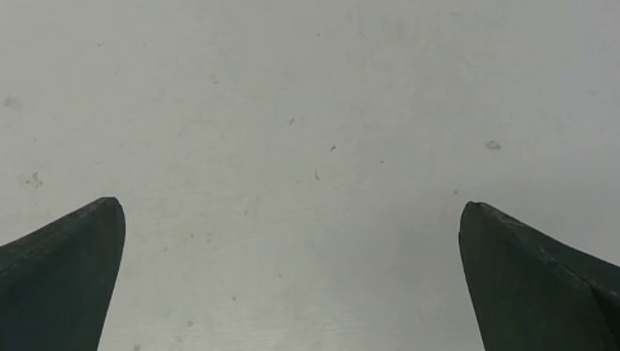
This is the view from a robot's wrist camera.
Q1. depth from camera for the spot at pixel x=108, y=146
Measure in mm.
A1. 500 mm

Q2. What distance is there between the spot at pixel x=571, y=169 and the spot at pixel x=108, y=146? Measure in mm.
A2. 396 mm

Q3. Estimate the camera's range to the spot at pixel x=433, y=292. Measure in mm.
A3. 417 mm

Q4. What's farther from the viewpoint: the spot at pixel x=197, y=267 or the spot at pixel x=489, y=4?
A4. the spot at pixel x=489, y=4

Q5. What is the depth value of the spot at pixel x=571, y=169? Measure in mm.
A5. 444 mm

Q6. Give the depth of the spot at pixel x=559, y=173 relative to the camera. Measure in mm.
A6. 444 mm

